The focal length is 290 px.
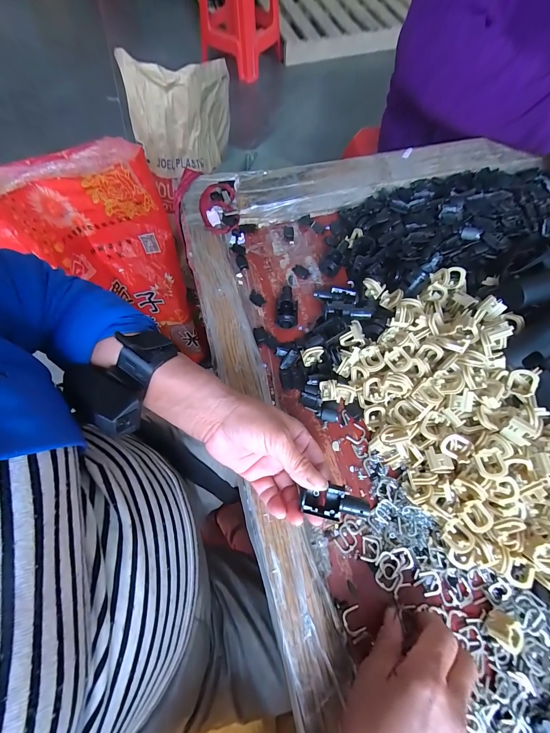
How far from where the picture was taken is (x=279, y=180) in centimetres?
41.6

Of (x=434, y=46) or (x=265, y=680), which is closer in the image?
(x=265, y=680)

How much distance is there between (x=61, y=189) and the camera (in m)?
0.614

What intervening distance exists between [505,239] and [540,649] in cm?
39.9

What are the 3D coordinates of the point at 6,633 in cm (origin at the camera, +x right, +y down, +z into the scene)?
(-11.4, 11.4, 12.5)

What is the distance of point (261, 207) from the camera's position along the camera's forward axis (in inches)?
15.53

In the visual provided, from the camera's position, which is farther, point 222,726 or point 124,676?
point 222,726

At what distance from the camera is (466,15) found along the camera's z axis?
393 millimetres

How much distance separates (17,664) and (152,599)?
123 millimetres

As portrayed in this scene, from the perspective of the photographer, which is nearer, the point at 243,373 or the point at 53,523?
the point at 53,523

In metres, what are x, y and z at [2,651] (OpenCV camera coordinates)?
(-0.113, 0.118, 0.122)

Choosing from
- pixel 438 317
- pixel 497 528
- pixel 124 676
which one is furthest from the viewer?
pixel 438 317

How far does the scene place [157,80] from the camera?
0.661m

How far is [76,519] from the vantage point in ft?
0.591

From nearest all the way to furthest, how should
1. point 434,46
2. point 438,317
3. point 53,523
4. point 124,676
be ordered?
point 53,523 < point 124,676 < point 438,317 < point 434,46

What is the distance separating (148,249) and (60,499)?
0.684 m

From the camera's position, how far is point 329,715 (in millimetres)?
216

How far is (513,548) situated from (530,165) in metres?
0.539

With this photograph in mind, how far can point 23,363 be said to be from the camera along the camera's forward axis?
0.196 m

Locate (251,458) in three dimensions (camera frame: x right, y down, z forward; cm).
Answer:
(-2.0, 7.8, 25.1)

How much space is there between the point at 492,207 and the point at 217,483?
49.0cm

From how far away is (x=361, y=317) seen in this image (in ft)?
1.097

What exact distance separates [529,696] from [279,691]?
0.238 m
